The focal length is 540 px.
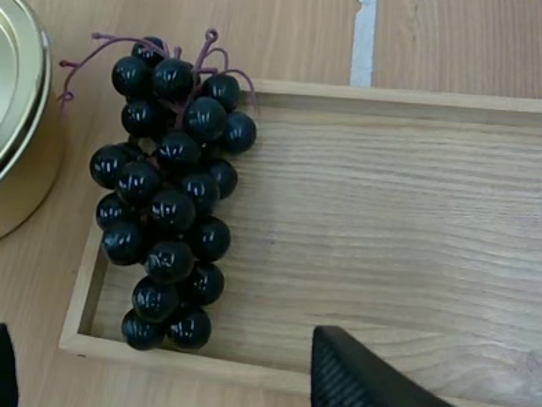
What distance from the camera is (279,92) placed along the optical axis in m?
0.294

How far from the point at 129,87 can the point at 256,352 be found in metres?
0.145

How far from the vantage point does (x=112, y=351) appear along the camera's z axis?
24.7 centimetres

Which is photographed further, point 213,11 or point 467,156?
point 213,11

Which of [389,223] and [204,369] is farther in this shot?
[389,223]

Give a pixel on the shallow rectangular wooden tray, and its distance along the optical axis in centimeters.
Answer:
[439,102], 28.5 centimeters

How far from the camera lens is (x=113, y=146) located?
24.5 centimetres

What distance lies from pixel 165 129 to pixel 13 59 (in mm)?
84

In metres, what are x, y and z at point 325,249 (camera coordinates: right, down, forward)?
(0.027, 0.023, 0.276)

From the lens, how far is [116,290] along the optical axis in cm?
27.4

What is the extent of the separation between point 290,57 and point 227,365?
7.39 inches

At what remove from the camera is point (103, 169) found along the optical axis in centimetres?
24.1

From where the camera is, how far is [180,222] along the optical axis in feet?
0.733

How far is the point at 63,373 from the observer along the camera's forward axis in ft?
0.879

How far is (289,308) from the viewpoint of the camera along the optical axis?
26.6 cm

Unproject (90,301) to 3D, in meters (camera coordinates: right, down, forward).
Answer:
(-0.091, 0.049, 0.261)

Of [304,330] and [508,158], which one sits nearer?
[304,330]

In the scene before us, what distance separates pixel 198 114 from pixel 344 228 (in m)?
0.094
